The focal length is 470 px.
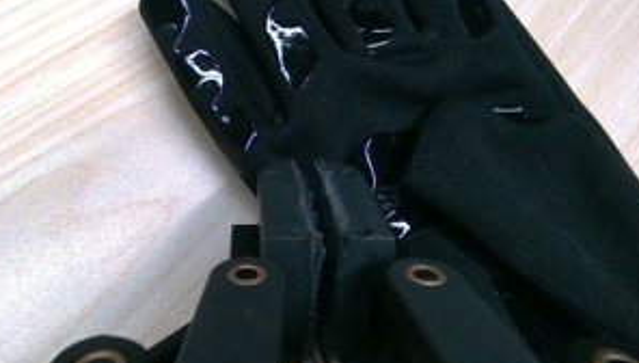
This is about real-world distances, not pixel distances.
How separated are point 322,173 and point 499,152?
0.151 ft

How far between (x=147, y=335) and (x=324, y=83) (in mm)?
70

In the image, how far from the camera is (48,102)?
0.114 m

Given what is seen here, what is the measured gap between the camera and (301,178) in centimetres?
9.6

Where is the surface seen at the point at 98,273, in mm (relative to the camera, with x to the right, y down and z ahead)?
(-51, 21, 102)

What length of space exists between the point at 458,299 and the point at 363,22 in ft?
0.268

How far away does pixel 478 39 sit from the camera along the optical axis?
0.130 meters

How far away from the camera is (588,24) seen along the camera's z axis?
166mm

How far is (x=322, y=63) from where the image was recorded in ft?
0.371

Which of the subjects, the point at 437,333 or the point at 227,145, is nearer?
the point at 437,333

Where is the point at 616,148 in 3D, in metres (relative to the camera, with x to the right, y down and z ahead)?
(0.078, -0.009, 0.134)

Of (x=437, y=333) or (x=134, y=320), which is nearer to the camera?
(x=437, y=333)

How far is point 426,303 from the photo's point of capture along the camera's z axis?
0.067m

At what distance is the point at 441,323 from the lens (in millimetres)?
63

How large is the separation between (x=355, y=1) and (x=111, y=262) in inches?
3.62

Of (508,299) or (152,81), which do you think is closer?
(508,299)

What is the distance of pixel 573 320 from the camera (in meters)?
0.101
